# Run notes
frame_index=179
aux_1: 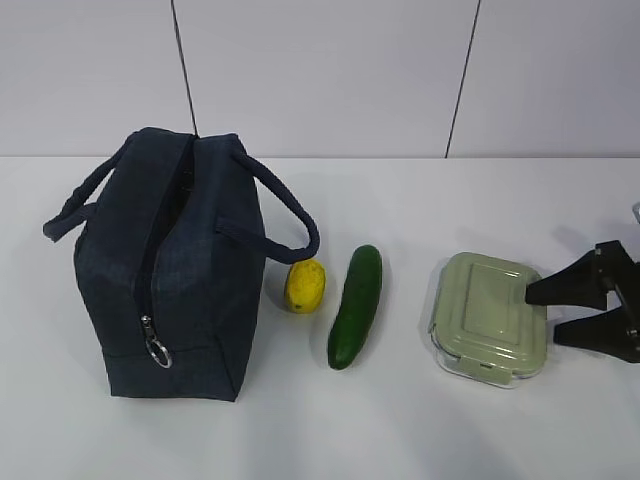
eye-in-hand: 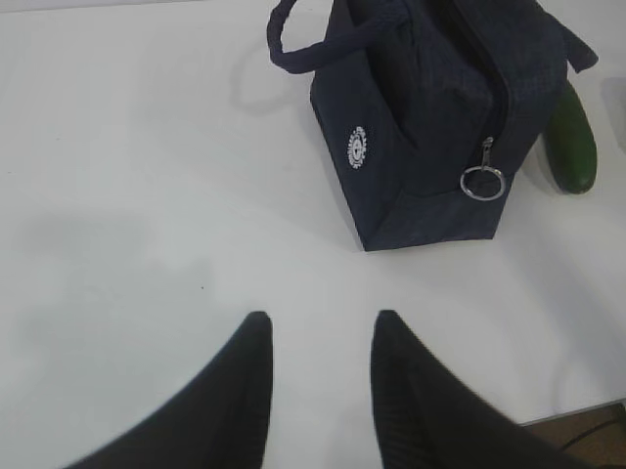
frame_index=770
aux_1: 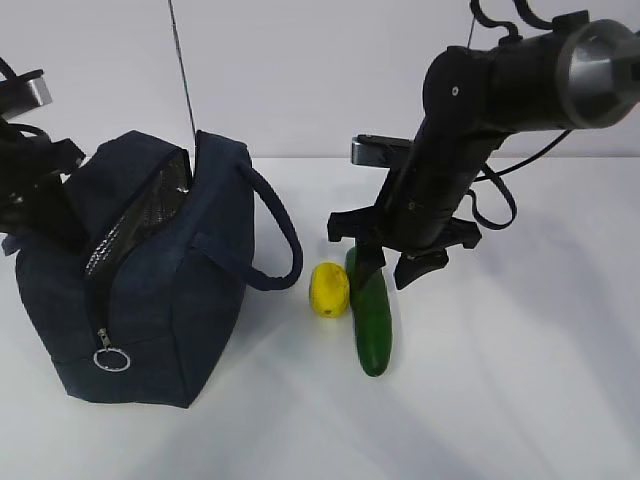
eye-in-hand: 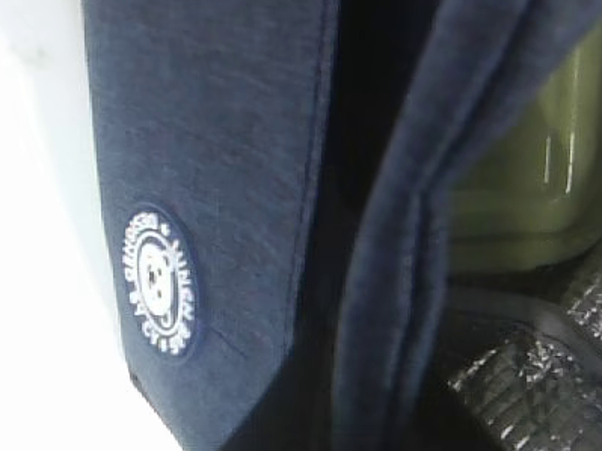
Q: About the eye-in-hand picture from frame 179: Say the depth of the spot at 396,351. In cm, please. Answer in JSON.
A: {"result_cm": 9.5}
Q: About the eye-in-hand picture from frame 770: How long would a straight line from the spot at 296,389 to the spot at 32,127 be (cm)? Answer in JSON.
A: {"result_cm": 16.0}
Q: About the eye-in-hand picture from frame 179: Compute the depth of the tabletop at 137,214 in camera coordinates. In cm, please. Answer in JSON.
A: {"result_cm": 40.7}
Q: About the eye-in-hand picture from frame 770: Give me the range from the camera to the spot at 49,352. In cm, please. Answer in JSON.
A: {"result_cm": 25.1}
